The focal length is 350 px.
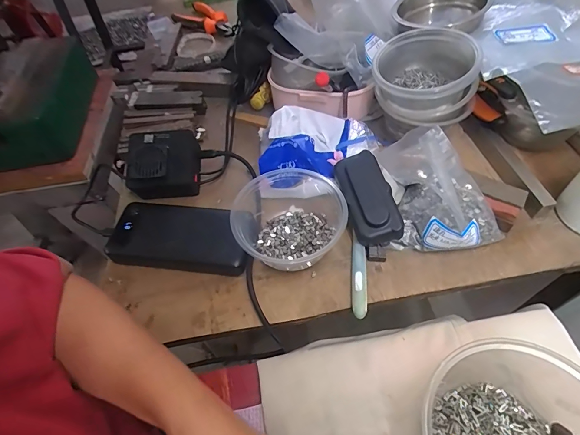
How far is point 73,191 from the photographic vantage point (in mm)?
546

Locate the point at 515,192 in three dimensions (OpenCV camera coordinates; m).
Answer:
(0.245, -0.027, 0.378)

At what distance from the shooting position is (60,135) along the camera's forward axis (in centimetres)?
49.6

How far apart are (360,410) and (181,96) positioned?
0.455 m

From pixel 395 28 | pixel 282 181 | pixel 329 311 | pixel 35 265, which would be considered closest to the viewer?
pixel 35 265

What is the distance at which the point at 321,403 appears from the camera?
32.0cm

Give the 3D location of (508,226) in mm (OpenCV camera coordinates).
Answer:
(235, 10, 374)

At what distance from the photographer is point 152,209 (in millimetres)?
401

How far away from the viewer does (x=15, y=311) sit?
22.3cm

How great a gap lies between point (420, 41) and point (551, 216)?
0.259 metres

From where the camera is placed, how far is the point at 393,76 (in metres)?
0.455

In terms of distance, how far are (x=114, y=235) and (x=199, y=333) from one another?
152mm

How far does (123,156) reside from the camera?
47.1 cm

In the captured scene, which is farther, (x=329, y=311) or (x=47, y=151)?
(x=47, y=151)

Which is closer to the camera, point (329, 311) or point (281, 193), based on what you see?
point (329, 311)

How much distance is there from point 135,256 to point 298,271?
0.175 meters

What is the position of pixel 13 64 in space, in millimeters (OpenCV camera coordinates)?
(-401, -223, 505)

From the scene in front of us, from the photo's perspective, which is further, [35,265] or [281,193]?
[281,193]

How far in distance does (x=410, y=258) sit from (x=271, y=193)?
0.174 meters

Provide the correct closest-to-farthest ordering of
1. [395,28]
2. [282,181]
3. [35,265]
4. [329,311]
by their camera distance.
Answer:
[35,265] → [329,311] → [282,181] → [395,28]

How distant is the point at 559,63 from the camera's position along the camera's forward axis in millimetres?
364

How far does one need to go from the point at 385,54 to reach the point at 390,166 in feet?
0.464

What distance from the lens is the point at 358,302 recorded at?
0.338m
